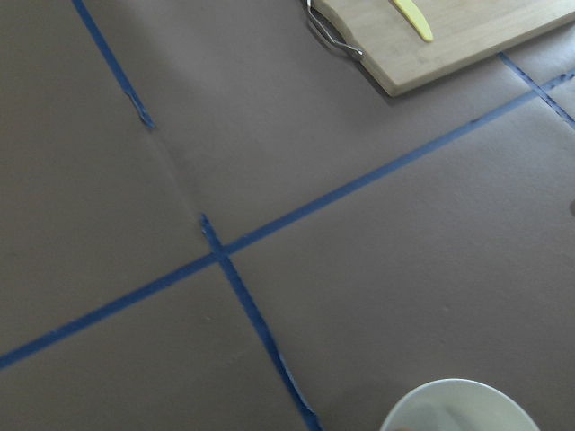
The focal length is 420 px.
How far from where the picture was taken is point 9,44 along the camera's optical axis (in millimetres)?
432

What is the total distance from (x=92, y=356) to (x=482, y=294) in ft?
1.041

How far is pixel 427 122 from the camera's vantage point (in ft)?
1.438

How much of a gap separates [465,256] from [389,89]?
190 mm

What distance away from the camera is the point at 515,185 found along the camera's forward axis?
16.29 inches

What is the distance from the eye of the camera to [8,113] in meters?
0.394

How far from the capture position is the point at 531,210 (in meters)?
0.403

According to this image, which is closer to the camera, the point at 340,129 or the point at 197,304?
the point at 197,304

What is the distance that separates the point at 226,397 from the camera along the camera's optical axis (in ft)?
1.000

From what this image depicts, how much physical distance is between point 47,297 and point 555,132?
51.6cm

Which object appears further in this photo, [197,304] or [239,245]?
[239,245]

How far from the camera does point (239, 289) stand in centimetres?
34.1

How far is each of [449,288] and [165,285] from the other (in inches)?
9.39

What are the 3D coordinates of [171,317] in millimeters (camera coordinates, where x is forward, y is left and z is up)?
(326, 91, -78)

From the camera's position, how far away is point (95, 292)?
0.328 meters

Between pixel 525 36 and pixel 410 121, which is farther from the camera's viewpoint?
pixel 525 36

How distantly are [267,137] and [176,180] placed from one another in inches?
3.83

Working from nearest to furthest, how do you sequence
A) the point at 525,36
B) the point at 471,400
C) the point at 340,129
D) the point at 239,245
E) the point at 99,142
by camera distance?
1. the point at 471,400
2. the point at 239,245
3. the point at 99,142
4. the point at 340,129
5. the point at 525,36

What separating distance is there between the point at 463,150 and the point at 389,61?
0.123 meters

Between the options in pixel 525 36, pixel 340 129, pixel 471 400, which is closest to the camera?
pixel 471 400

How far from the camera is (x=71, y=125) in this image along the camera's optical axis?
15.55 inches

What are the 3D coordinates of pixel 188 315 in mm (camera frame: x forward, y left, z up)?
(328, 78, -77)

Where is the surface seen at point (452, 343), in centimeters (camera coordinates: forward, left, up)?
(33.9, -13.3, -10.2)
